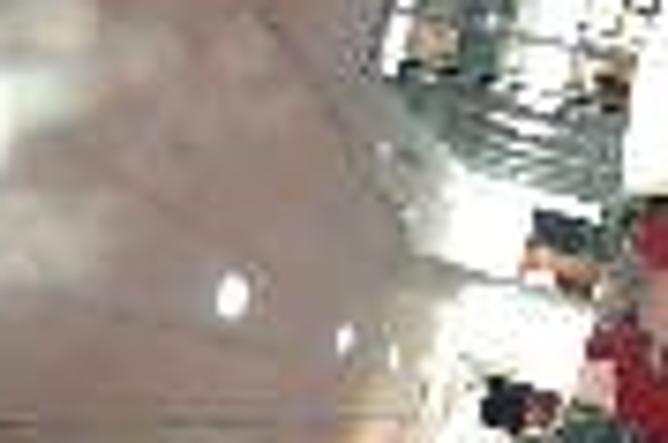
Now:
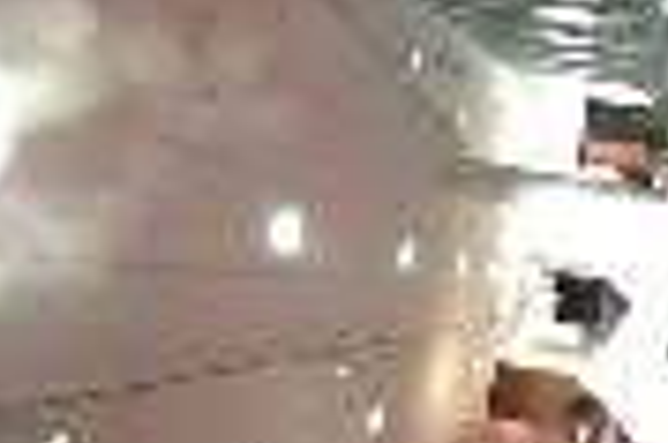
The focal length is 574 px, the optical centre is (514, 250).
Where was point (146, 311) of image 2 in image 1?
[86, 355]
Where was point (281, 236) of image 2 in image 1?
[227, 302]
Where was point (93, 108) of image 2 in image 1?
[69, 146]
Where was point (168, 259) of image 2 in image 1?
[116, 306]
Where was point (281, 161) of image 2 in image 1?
[238, 228]
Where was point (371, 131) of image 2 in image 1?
[327, 212]
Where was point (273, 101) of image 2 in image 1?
[240, 169]
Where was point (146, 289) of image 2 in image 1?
[89, 332]
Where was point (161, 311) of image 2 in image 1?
[100, 357]
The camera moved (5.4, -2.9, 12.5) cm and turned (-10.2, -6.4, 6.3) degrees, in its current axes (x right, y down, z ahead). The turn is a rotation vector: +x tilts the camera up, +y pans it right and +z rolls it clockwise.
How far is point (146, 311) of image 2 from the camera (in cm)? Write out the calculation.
In image 1: (86, 355)
Lens distortion: too large to triangulate
Depth by eye ≈ 253.7 cm
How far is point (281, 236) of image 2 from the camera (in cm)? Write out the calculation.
In image 1: (227, 302)
Lens distortion: too large to triangulate
Depth by eye ≈ 345.3 cm
